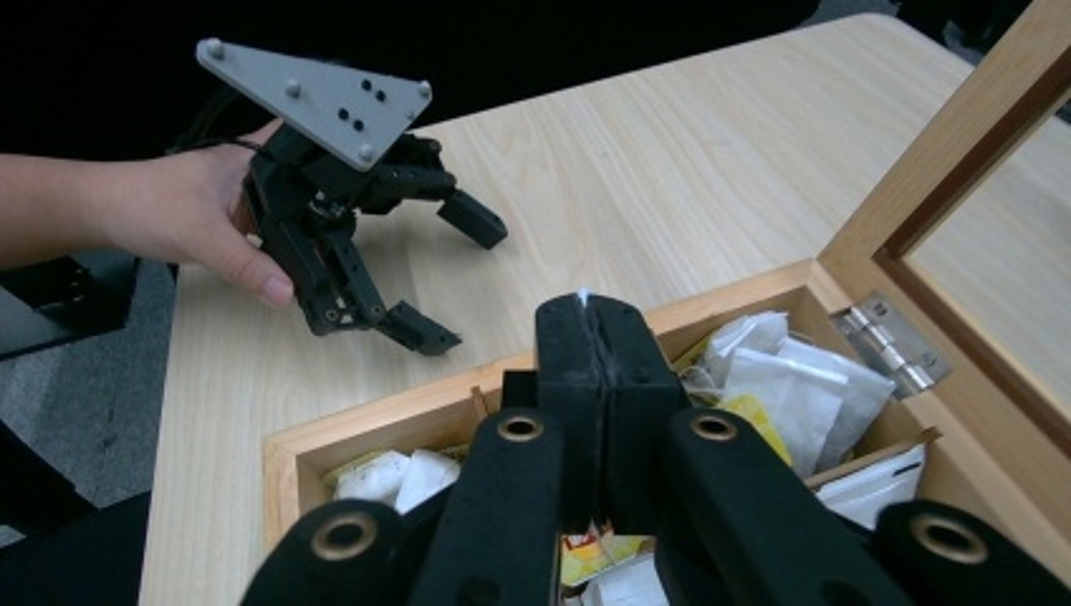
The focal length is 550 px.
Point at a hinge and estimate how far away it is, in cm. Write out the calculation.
Pixel: (895, 349)
Edges: (854, 305), (929, 387)
Span in the image = sqrt((929 - 854)^2 + (387 - 305)^2) = 111 px
Physical span: about 3.8 cm
Distance = focal length * physical span / span in the image = 550 * 3.8 / 111 = 18.8 cm
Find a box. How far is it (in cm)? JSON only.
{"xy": [999, 465], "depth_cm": 17.1}
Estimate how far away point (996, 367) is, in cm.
17.3
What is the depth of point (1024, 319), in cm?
28.4
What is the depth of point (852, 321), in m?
0.210
